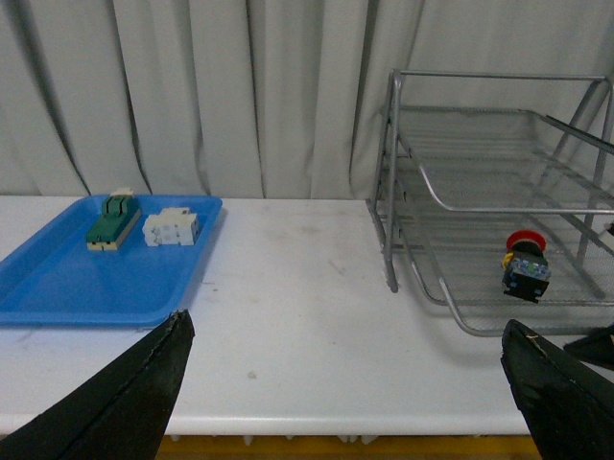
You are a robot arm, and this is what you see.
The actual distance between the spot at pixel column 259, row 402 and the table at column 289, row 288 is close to 18 centimeters.
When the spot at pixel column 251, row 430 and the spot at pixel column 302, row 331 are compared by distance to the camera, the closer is the spot at pixel column 251, row 430.
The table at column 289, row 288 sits 53 centimeters from the camera.
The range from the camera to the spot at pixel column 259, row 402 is 38 centimeters.
